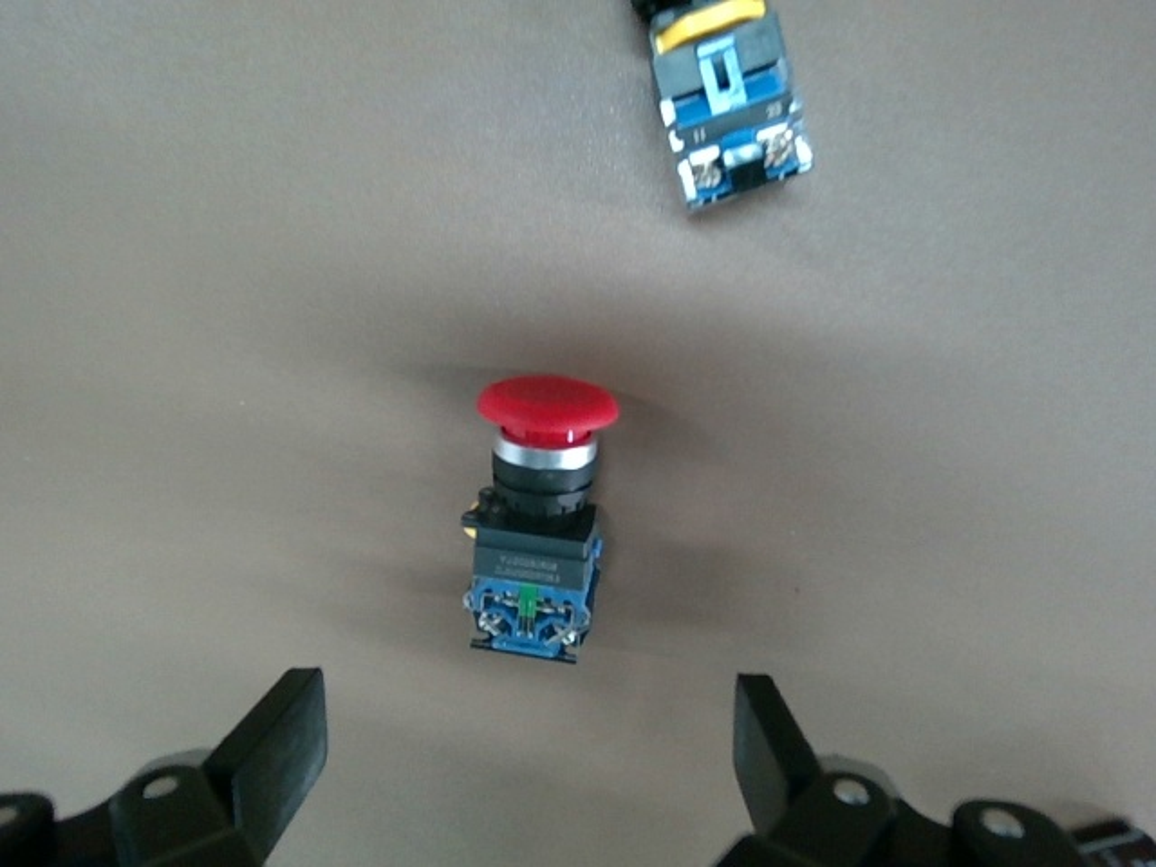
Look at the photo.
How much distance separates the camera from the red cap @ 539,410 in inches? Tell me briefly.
About 7.2 in.
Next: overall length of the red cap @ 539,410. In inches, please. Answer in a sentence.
It comes to about 1.4 in.
